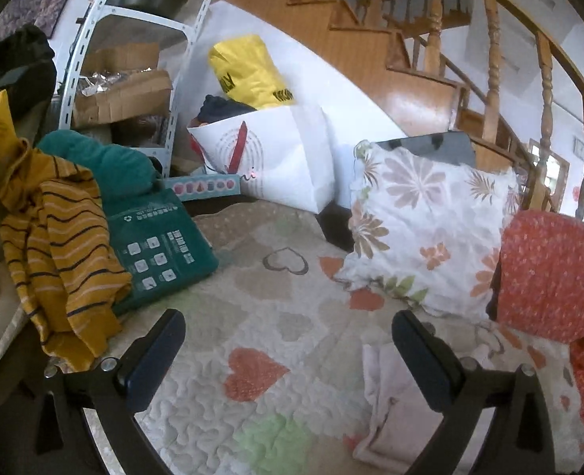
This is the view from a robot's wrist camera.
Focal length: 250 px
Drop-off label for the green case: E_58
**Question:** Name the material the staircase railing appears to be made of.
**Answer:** Varnished wood

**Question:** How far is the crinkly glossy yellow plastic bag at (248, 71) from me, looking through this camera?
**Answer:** 57.7 cm

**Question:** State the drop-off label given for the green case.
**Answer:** E_58

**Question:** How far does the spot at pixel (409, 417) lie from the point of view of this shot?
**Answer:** 22.7 cm

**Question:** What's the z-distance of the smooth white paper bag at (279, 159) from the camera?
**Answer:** 66.3 cm

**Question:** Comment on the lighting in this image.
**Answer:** The scene is lit well enough to see most objects clearly, though the lower edges and left side are darker.

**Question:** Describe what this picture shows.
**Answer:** A robot gripper's black fingers reach over a bed with a heart-patterned quilt, surrounded by pillows, bags, folded cloths and a green case, with a metal shelf and a staircase behind.

